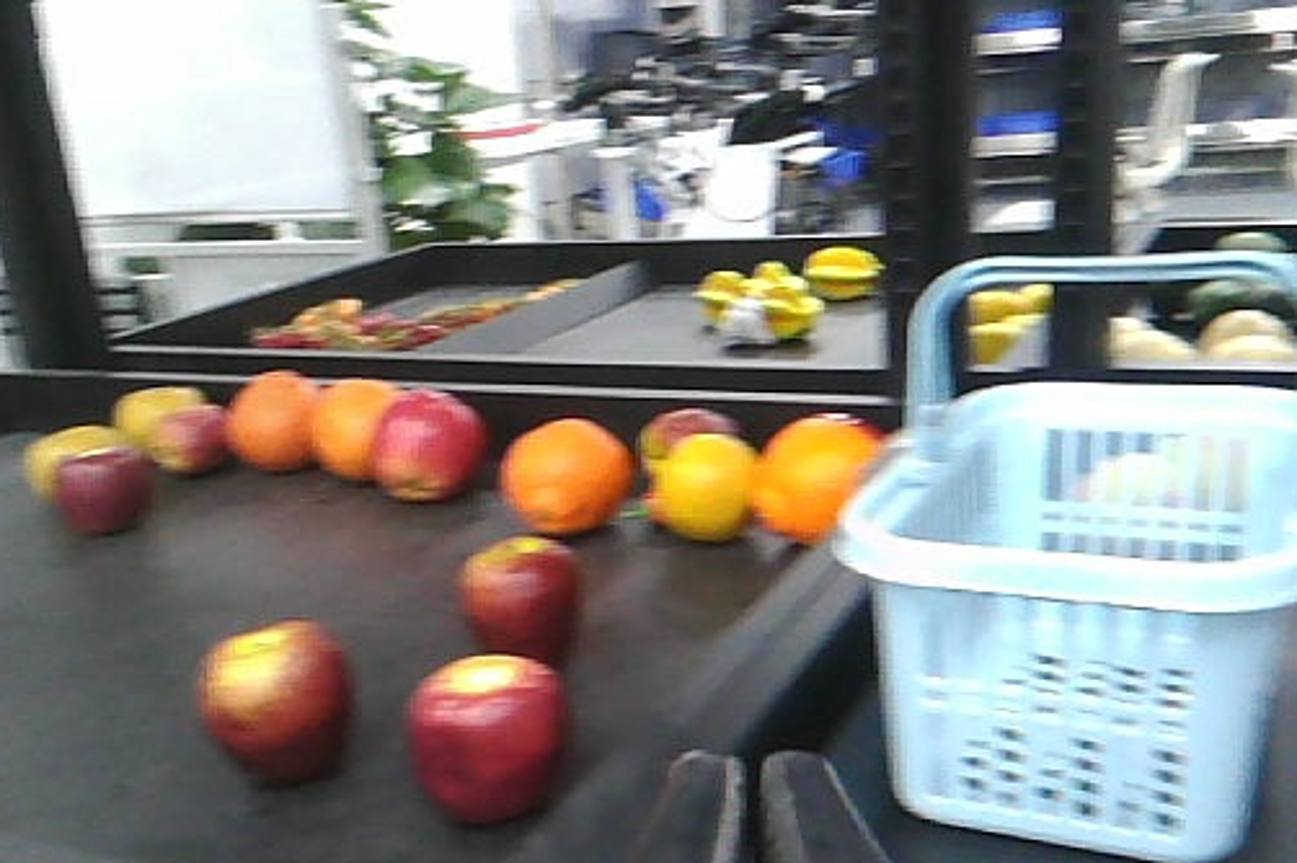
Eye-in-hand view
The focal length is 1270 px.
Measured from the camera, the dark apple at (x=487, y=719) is 607 mm away.
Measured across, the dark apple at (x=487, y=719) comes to 74 mm.
